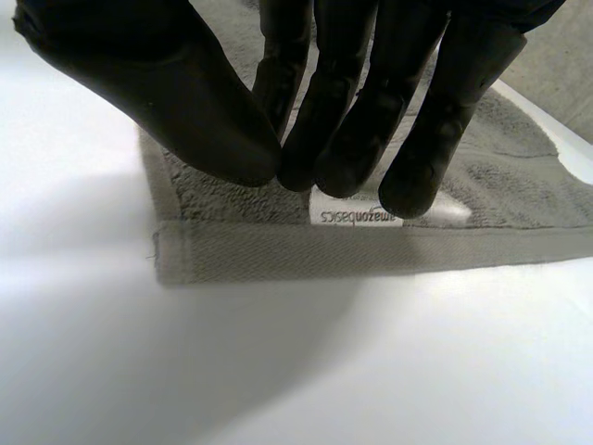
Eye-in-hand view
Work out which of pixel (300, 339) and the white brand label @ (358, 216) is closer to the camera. Between the white brand label @ (358, 216) and pixel (300, 339), the nearer to the camera turns out to be pixel (300, 339).
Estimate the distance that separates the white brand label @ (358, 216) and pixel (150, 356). Pixel (150, 356) lies at a distance from the white brand label @ (358, 216) of about 9.3 centimetres.
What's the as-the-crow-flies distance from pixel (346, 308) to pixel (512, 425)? The segment joining pixel (346, 308) and pixel (512, 425) has a length of 6.6 centimetres.
